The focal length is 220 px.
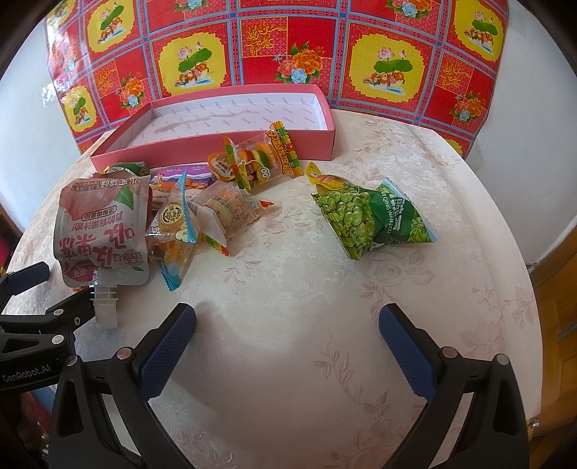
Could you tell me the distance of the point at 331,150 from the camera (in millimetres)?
190

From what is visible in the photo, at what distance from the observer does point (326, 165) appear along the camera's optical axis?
0.195 m

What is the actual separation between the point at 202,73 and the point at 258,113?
12.6 cm

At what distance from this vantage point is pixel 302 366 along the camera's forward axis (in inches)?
3.82

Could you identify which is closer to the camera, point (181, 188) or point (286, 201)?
point (181, 188)

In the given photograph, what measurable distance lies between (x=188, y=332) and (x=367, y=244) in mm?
104

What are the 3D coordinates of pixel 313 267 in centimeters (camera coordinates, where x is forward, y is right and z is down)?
(13.1, 1.5, 1.5)

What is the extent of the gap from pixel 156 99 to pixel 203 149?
0.239m

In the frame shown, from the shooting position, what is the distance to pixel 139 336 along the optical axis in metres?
0.100

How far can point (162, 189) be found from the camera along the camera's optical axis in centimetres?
14.9

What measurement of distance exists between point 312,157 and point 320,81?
0.575ft

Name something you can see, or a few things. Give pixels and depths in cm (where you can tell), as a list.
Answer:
- clear wrapped cake (227, 207)
- green pea bag (375, 218): 11.9 cm
- purple packet (195, 177): 15.8 cm
- blue-edged clear packet (173, 231)
- burger gummy pack (260, 159): 15.8 cm

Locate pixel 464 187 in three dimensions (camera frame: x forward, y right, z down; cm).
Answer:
(18.2, 19.4, -6.0)

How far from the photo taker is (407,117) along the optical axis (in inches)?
11.38

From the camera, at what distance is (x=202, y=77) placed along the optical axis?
0.839 ft

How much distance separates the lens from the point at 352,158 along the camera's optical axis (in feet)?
0.667

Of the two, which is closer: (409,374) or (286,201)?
(409,374)

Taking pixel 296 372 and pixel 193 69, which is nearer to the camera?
pixel 296 372
